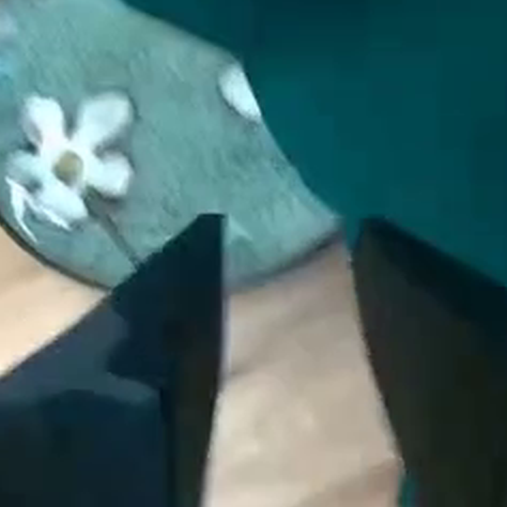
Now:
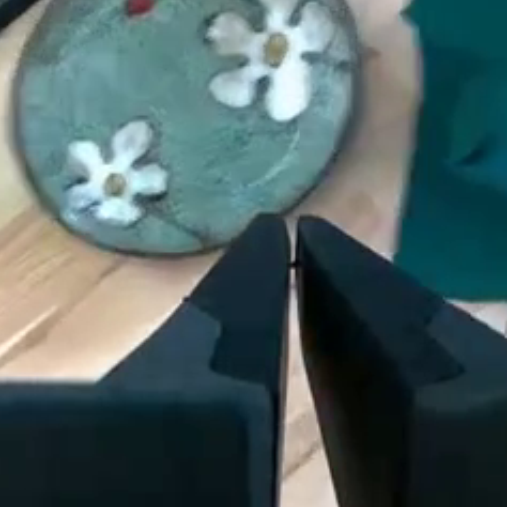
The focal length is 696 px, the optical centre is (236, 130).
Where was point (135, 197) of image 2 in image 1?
[86, 192]
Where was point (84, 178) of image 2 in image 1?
[34, 147]
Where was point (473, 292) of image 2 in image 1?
hidden
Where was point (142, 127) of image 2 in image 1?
[123, 102]
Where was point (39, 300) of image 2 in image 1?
out of view
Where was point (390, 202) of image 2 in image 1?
hidden
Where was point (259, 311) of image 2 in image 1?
on the gripper
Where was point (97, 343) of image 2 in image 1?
out of view
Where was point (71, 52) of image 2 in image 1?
out of view
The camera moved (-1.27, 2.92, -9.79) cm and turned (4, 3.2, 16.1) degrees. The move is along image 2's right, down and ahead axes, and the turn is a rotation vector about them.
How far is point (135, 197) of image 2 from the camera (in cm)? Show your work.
In image 1: (86, 192)
Lens distortion: small
With the camera's turn undone = (86, 192) rotated by (-4, -3.2, -16.1) degrees = (74, 288)
Disparity in y = 288 − 197 = 91 px
Pixels from centre = 288 − 130 = 158 px
Depth = (focal length × move down − pixels from centre × move ahead) ÷ disparity = (696 × 2.92 − 158 × (-9.79)) ÷ 91 = (2032.32 − (-1546.82)) ÷ 91 = 3579.14 ÷ 91 = 39.3 cm
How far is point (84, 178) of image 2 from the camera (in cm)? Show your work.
In image 1: (34, 147)
Lens distortion: small
With the camera's turn undone = (34, 147) rotated by (-4, -3.2, -16.1) degrees = (10, 258)
Disparity in y = 258 − 178 = 80 px
Pixels from centre = 258 − 130 = 128 px
Depth = (focal length × move down − pixels from centre × move ahead) ÷ disparity = (696 × 2.92 − 128 × (-9.79)) ÷ 80 = (2032.32 − (-1253.12)) ÷ 80 = 3285.44 ÷ 80 = 41.1 cm
